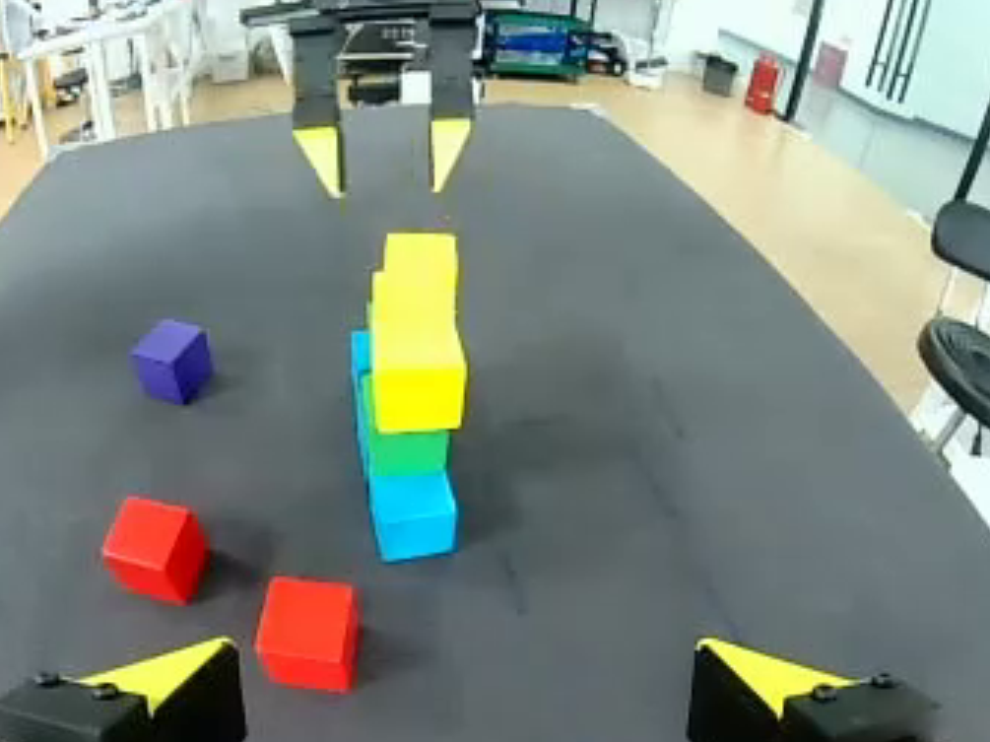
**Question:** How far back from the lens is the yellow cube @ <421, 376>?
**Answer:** The estimated depth of the yellow cube @ <421, 376> from the camera is 20.6 cm.

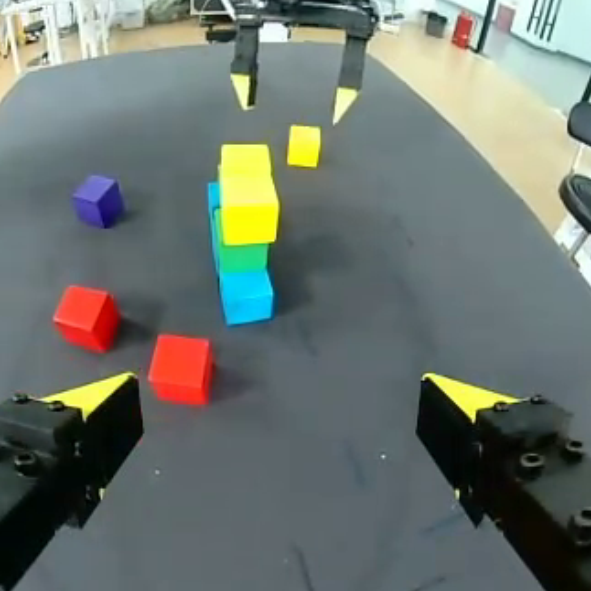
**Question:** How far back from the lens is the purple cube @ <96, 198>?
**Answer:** The estimated depth of the purple cube @ <96, 198> from the camera is 28.4 cm.

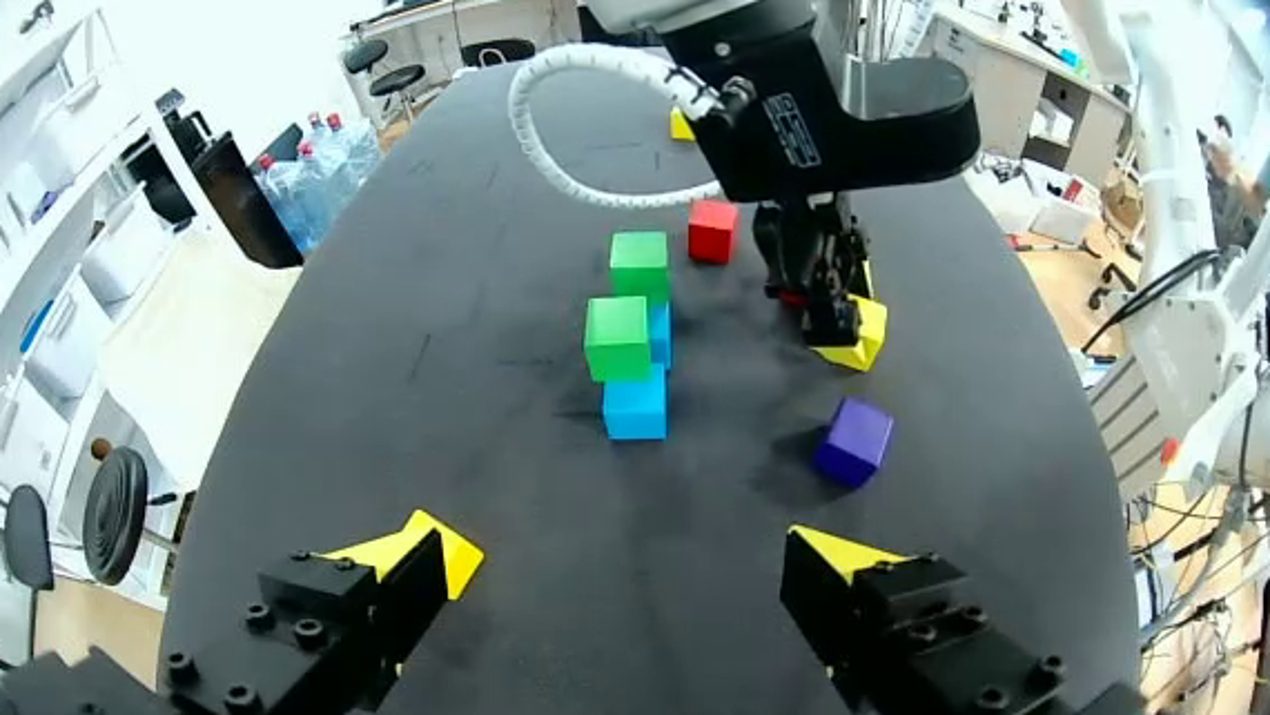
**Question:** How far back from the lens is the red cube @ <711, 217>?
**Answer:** The estimated depth of the red cube @ <711, 217> from the camera is 31.0 cm.

